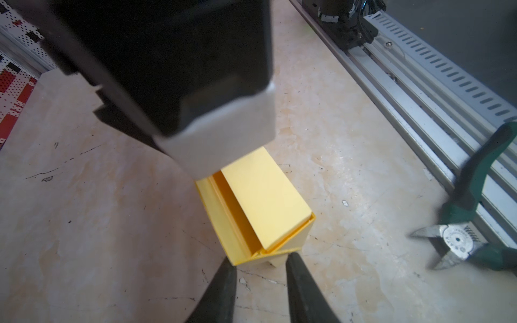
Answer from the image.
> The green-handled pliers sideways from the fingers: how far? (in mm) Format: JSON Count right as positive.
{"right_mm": 191}
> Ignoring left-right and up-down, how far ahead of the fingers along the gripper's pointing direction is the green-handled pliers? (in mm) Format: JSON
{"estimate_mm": 61}
